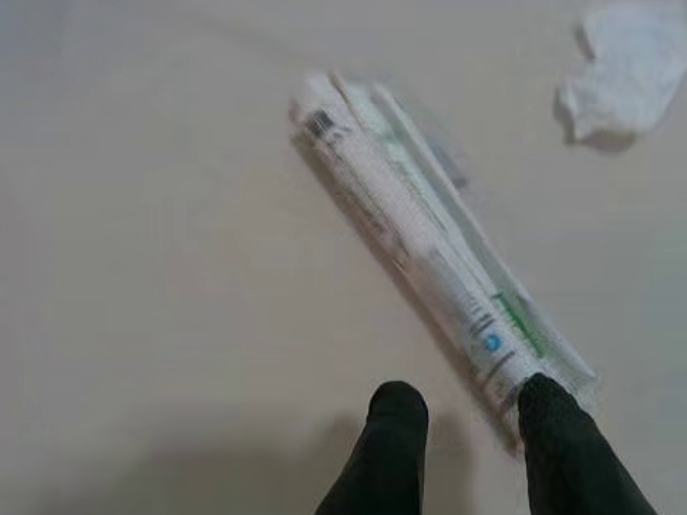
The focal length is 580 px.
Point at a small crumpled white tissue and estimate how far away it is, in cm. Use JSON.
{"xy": [626, 70], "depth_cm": 19.9}
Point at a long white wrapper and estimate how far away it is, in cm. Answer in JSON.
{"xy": [434, 266], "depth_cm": 16.7}
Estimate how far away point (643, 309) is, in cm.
17.0
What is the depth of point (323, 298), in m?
0.17
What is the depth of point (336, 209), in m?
0.19
